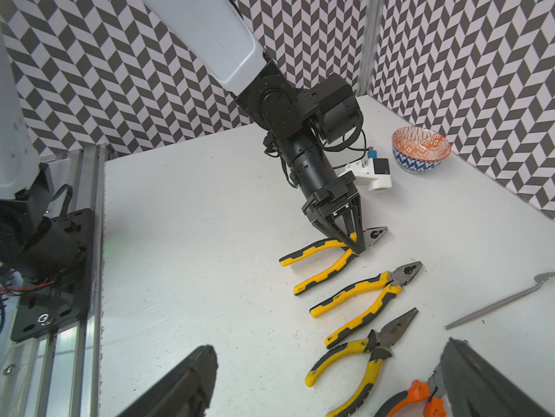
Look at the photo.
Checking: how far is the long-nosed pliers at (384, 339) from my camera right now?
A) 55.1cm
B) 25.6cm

B) 25.6cm

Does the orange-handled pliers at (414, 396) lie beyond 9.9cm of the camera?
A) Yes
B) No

A) Yes

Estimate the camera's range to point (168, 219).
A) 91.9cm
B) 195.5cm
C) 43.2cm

C) 43.2cm

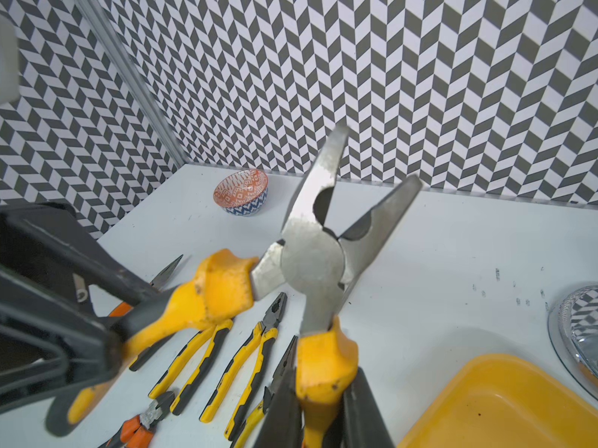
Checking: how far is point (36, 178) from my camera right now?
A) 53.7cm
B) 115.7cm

A) 53.7cm

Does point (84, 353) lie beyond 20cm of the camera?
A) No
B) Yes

A) No

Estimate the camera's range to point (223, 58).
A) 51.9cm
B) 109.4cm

A) 51.9cm

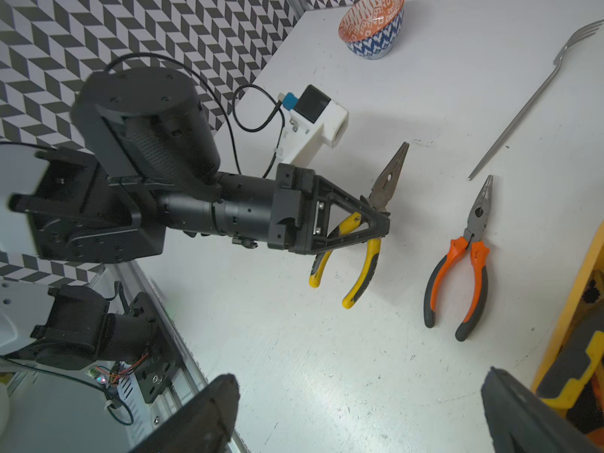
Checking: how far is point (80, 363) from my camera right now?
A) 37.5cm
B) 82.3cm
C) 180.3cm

A) 37.5cm

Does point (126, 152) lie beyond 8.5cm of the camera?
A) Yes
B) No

A) Yes

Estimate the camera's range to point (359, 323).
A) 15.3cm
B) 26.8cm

B) 26.8cm

